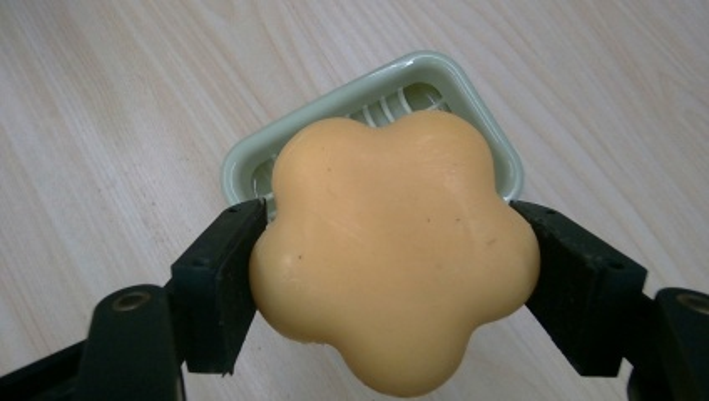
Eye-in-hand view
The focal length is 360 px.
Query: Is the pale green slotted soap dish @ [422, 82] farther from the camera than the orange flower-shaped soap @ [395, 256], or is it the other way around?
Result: pale green slotted soap dish
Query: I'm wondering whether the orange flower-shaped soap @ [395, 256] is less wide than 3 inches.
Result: Yep.
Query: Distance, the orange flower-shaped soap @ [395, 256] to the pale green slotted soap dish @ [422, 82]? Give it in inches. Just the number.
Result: 5.1
